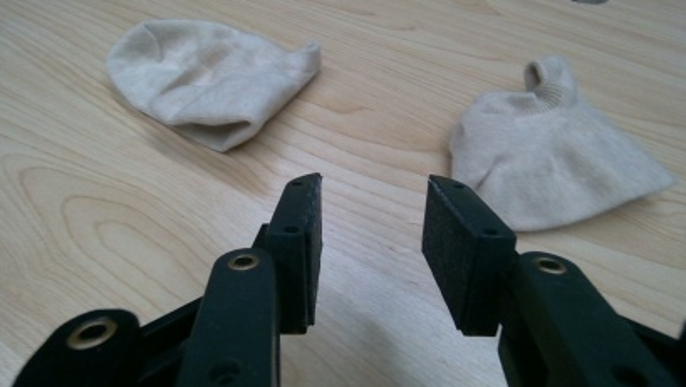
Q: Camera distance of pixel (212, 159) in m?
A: 0.176
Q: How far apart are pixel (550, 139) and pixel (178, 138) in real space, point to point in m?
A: 0.180
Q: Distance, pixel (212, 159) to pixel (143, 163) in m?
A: 0.032
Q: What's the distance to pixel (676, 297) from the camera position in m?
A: 0.148
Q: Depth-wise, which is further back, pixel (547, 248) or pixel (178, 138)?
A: pixel (178, 138)
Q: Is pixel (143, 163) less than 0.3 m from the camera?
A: yes
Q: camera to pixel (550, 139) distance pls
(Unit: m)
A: 0.168
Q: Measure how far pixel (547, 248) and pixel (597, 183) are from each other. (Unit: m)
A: 0.035
